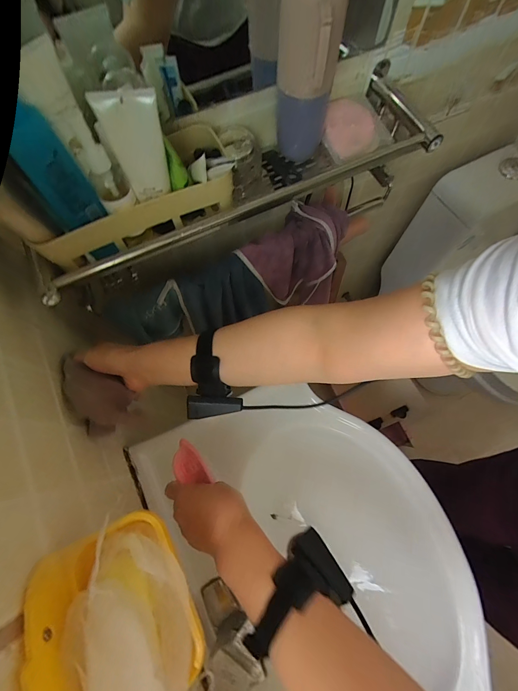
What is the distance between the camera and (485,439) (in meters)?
1.002

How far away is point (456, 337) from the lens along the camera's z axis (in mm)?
217

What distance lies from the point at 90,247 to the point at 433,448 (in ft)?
3.917

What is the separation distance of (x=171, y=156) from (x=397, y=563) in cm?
67.9

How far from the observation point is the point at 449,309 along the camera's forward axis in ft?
0.717

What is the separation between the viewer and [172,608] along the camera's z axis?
25.5cm

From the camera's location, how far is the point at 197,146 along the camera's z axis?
40.8 centimetres

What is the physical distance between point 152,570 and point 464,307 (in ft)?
1.060

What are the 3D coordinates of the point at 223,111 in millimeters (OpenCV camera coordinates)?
(-48, -317, 404)

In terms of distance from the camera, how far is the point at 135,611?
242 millimetres

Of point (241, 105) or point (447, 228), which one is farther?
point (447, 228)

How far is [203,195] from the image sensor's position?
0.376m

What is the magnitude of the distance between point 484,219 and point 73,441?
953 mm

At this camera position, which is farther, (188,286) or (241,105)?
(188,286)

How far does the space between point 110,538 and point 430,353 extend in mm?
323

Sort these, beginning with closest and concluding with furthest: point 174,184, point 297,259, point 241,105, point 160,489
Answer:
1. point 174,184
2. point 241,105
3. point 160,489
4. point 297,259

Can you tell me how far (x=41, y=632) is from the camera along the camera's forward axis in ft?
0.700

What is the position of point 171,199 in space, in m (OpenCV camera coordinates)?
(-0.108, -0.181, 0.369)

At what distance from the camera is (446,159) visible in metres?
0.726

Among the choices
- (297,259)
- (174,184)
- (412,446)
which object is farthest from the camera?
(412,446)

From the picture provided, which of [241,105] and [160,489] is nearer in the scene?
[241,105]

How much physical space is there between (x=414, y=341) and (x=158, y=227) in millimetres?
343

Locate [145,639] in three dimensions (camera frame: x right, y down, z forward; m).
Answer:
(-0.089, 0.233, 0.236)
